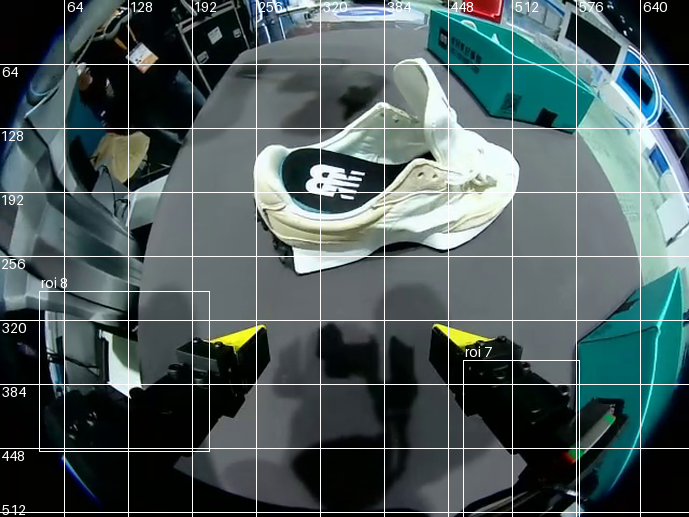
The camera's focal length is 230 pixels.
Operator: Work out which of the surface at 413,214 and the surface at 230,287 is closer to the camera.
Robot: The surface at 413,214
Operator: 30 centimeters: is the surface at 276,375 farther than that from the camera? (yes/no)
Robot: No
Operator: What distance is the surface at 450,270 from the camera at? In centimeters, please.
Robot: 22.1 centimeters
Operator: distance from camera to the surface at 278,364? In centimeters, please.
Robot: 20.0 centimeters
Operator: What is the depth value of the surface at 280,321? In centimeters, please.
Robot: 21.7 centimeters
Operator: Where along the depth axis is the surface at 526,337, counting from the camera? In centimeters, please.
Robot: 18.2 centimeters
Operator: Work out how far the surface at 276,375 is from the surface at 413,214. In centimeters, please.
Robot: 20.0 centimeters
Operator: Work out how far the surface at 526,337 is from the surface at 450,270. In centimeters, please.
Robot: 12.6 centimeters
